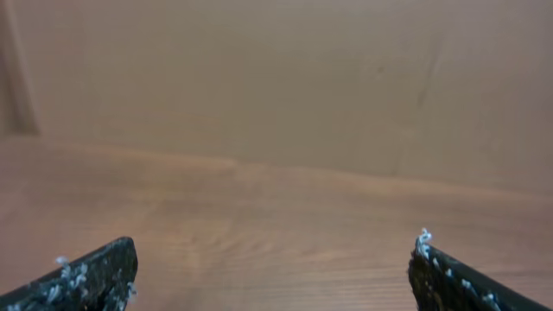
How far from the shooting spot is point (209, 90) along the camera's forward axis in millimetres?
579

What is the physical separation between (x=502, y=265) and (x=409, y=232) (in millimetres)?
138

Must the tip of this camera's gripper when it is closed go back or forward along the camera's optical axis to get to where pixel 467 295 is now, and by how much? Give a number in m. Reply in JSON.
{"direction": "back", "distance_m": 0.027}

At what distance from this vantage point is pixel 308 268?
0.39 metres

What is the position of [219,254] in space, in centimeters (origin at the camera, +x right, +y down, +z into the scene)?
(-8.3, 14.0, 39.7)

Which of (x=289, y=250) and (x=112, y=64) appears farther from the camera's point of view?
(x=112, y=64)

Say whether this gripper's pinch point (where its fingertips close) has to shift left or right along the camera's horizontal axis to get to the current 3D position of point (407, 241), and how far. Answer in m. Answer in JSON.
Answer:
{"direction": "right", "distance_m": 0.216}

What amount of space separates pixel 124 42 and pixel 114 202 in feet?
1.01

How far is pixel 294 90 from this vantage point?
575mm

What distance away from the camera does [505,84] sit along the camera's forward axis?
0.56 meters

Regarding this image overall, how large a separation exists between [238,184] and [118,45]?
0.36 m

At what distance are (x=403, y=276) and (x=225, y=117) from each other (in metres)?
0.44

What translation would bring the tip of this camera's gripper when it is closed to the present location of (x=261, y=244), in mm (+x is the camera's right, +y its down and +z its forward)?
(-24, 99, 329)

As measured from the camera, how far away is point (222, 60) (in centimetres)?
55.3

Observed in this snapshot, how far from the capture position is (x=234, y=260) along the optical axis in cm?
39.1

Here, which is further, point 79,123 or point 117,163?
point 79,123

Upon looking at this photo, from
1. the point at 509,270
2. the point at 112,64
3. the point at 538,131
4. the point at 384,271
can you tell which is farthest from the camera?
the point at 538,131

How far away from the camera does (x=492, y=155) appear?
629 millimetres

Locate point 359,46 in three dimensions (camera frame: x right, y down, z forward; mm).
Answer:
(155, -210, 535)

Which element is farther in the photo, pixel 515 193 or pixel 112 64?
pixel 515 193

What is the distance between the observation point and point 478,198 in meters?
0.61

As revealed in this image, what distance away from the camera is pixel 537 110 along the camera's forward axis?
1.903 feet

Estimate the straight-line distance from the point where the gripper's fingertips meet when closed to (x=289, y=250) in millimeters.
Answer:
340

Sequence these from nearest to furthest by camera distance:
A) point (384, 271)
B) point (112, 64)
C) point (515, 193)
point (384, 271) → point (112, 64) → point (515, 193)

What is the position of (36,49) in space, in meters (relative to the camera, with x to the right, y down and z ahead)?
(-0.480, -0.212, 0.554)

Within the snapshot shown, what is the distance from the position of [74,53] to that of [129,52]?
0.367 ft

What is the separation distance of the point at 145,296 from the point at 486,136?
70.6 cm
